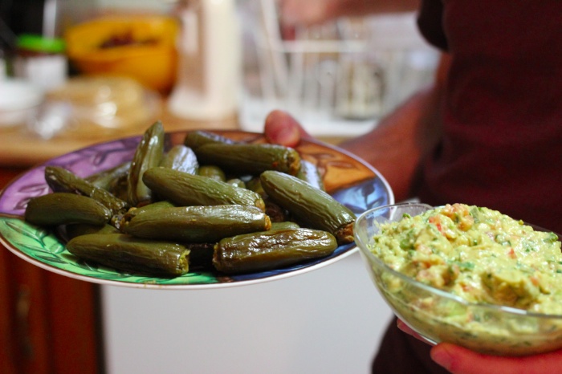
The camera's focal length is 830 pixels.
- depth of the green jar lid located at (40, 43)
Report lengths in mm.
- 1288 mm
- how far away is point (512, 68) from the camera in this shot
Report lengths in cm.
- 79.8 cm
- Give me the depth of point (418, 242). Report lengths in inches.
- 26.0 in
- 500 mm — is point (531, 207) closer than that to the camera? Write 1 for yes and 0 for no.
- 0
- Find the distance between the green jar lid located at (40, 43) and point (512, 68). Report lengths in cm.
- 77.9 cm
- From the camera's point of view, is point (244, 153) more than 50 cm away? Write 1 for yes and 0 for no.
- 1
